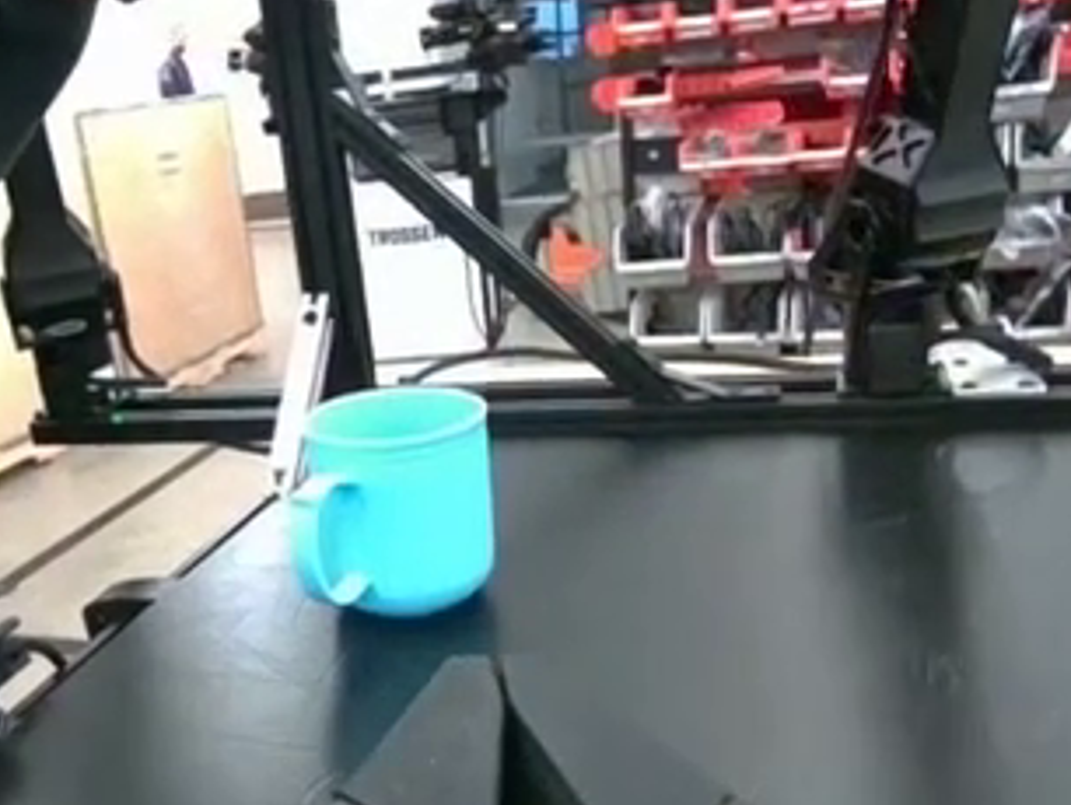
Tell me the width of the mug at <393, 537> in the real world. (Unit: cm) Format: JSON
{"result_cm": 9.5}
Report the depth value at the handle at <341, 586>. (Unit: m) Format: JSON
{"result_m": 0.517}
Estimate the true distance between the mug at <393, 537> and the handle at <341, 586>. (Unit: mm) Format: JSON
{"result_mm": 33}
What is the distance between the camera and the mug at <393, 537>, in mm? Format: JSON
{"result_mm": 510}
